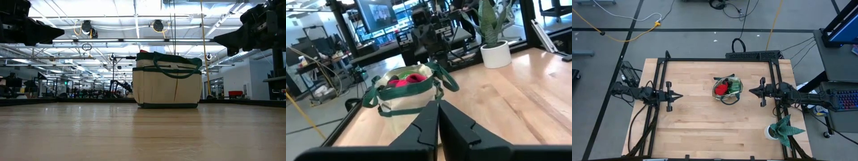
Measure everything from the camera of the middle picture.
Euclidean distance the bag at (406, 91) to pixel (305, 53):
4.58 m
the bag at (406, 91) z-depth:
0.31 m
real distance pixel (334, 88) to pixel (469, 56):
4.25 m
3D dist pixel (346, 57) to pixel (291, 34):
1.88 m
